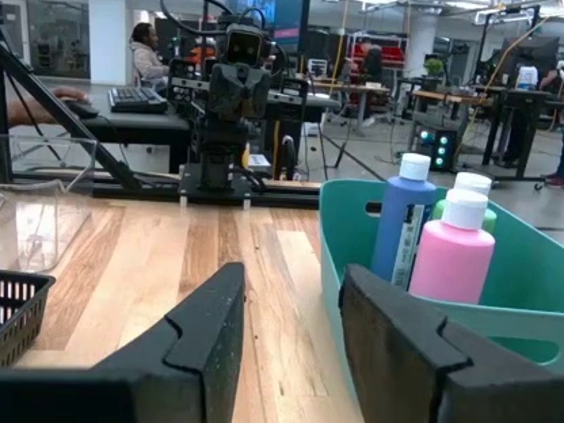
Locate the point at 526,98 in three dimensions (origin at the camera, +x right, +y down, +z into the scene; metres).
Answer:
(2.333, -1.086, 4.344)

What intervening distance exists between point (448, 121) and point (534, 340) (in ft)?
16.623

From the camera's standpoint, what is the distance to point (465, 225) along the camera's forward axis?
1.038ft

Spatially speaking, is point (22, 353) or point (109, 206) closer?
point (22, 353)

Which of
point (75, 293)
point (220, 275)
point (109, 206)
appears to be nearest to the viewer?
point (220, 275)

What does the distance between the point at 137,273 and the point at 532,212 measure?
410.8cm

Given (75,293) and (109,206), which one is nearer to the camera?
(75,293)

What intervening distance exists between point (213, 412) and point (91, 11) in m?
5.150

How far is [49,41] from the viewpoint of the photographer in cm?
437.1

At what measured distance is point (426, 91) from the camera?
16.405 feet

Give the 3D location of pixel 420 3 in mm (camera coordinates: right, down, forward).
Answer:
(1572, -2372, 5071)

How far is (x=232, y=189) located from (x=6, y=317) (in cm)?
44.6

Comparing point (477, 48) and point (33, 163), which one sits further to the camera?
point (477, 48)

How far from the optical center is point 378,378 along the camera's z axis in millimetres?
81

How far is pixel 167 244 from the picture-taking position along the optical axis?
0.581 metres

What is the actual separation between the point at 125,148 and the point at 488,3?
5304mm

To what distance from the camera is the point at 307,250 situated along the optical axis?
62.0cm

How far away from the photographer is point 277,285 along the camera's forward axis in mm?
513

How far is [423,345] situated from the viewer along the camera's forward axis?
0.067 meters

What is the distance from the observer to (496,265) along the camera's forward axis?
1.497ft

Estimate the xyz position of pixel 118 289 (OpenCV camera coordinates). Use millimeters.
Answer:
(-176, 84, 459)

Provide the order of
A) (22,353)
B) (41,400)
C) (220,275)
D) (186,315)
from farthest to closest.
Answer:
1. (22,353)
2. (220,275)
3. (186,315)
4. (41,400)

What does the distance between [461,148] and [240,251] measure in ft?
16.594
